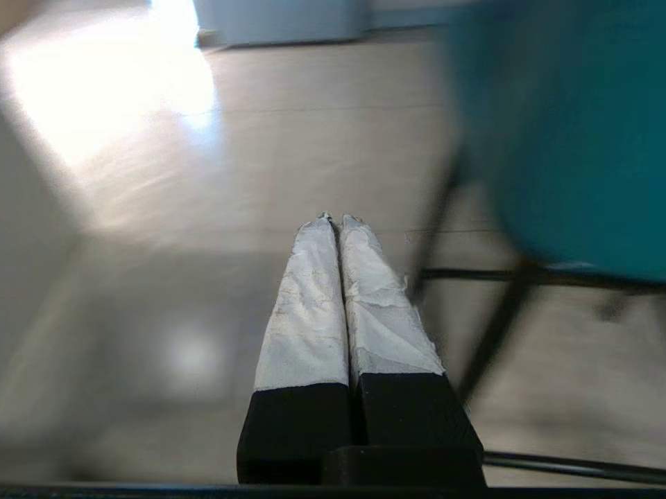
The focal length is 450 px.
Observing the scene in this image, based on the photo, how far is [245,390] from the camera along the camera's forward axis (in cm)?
86.7

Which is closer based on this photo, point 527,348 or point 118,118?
point 527,348

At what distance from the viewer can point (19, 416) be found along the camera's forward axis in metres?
0.832

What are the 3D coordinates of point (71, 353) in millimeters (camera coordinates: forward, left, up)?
(929, 570, -226)

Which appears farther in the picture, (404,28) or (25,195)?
(404,28)

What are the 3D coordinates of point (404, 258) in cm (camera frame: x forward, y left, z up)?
(111.1, -16.7, -2.1)

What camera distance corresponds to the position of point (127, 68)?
187.7 cm

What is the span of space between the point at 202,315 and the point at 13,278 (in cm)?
41.1

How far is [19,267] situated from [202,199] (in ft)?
1.633

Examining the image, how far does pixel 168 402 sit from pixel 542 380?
2.373 ft

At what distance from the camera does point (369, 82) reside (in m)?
1.725

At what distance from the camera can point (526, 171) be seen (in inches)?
12.40

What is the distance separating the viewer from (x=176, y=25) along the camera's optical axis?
7.137 ft

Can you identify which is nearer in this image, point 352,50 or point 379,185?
point 379,185

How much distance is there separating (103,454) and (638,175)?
893 millimetres

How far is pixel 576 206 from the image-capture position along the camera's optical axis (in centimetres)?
30.5

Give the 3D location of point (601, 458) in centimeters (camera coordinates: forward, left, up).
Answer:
(79.3, -45.0, -35.3)

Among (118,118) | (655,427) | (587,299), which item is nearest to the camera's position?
(655,427)

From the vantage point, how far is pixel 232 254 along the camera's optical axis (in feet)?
3.684

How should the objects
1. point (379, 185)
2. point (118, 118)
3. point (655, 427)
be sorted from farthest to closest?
point (118, 118)
point (379, 185)
point (655, 427)

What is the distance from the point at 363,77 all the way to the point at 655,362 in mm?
1313

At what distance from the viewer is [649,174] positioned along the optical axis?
10.47 inches

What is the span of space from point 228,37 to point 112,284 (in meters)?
1.349
